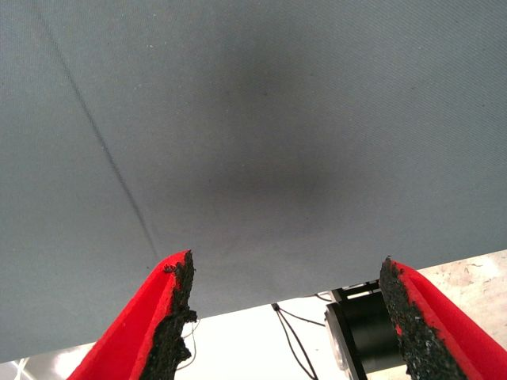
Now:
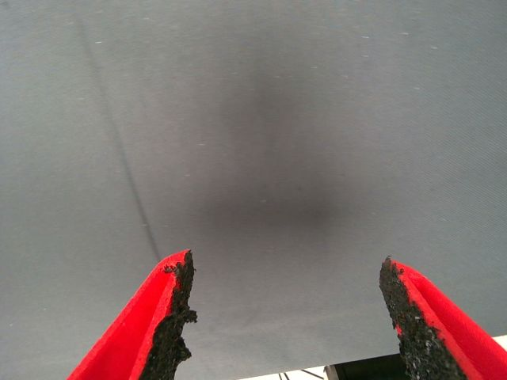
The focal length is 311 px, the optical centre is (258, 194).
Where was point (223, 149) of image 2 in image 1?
[175, 50]
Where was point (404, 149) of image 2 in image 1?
[378, 39]
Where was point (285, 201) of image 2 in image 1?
[251, 110]
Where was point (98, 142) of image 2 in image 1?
[33, 49]
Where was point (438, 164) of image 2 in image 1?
[417, 56]
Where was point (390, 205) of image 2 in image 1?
[367, 109]
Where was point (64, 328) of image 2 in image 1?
[38, 268]
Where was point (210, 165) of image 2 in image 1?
[163, 71]
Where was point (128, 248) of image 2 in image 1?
[89, 176]
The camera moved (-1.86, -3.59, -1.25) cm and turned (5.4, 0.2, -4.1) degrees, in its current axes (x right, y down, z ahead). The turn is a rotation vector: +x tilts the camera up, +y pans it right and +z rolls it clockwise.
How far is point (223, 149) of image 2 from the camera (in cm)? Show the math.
In image 1: (175, 50)
Lens distortion: small
Corrected for the turn = (175, 50) rotated by (-5.4, -0.2, 4.1) degrees = (186, 79)
Shift in y = 79 − 149 = -70 px
Pixels from centre = 79 − 194 = -115 px
Depth = (focal length × move down − pixels from centre × move ahead) / shift = (311 × (-3.59) − (-115) × (-1.25)) / (-70) = (-1116.49 − 143.75) / (-70) = -1260.24 / (-70) = 18.0 cm
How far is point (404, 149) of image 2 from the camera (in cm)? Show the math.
In image 1: (378, 39)
Lens distortion: small
Corrected for the turn = (378, 39) rotated by (-5.4, -0.2, 4.1) degrees = (381, 83)
Shift in y = 83 − 149 = -66 px
Pixels from centre = 83 − 194 = -111 px
Depth = (focal length × move down − pixels from centre × move ahead) / shift = (311 × (-3.59) − (-111) × (-1.25)) / (-66) = (-1116.49 − 138.75) / (-66) = -1255.24 / (-66) = 19.0 cm
